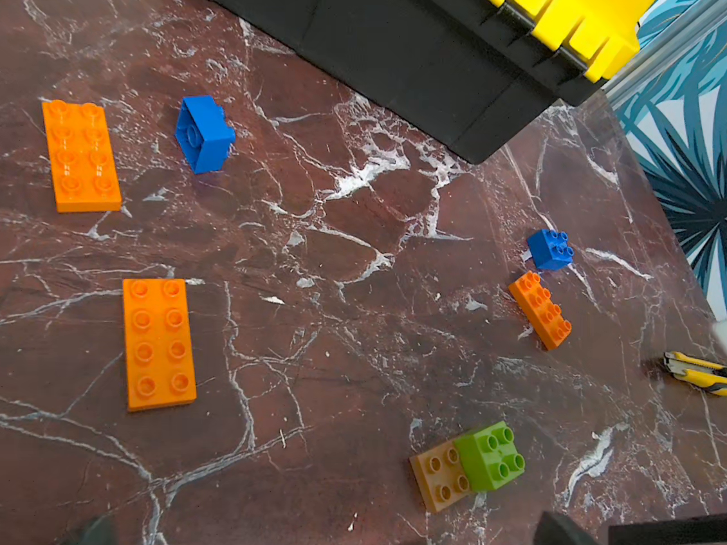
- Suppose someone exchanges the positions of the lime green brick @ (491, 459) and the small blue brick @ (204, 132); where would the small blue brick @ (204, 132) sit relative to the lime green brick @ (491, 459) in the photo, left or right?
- right
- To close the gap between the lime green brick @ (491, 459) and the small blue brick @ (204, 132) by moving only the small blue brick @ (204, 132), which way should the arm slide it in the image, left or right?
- right
